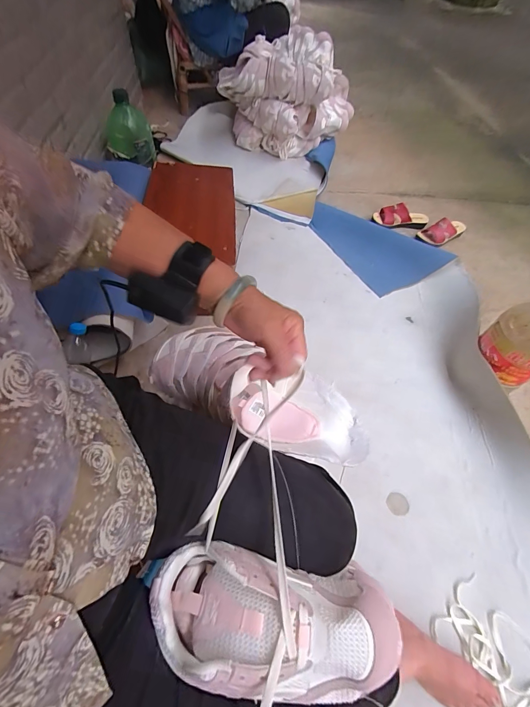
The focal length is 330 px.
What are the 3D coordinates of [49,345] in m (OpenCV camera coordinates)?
(-0.149, -0.007, 0.228)

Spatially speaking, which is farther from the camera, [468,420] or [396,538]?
[468,420]

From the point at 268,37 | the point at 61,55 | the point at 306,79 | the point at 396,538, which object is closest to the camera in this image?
the point at 396,538

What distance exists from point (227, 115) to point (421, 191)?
1.008 meters

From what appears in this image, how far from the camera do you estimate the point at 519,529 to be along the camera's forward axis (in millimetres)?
750

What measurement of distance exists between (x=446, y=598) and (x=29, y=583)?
774 millimetres

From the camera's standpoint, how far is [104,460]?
29.3 centimetres

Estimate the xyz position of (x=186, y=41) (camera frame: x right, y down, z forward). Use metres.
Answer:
(-0.349, -1.393, 1.376)

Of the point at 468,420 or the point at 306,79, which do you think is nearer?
the point at 468,420

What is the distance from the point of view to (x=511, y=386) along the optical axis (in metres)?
0.858

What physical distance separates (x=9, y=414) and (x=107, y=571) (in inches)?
6.40

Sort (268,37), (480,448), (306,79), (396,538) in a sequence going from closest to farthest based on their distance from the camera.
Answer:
(396,538)
(480,448)
(306,79)
(268,37)

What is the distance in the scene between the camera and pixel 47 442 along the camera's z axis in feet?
0.692

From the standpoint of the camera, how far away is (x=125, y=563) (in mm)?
300

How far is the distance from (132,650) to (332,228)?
4.072ft

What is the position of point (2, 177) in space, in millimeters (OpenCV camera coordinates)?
(-179, -121, 216)

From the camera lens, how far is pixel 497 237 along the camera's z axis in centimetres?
131.6

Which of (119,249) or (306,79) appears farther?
(306,79)

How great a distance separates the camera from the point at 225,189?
98.5 cm

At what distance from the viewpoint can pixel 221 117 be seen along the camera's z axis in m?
1.548

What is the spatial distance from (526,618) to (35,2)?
5.724 ft

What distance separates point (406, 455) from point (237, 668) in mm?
637

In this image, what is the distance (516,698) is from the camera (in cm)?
62.3
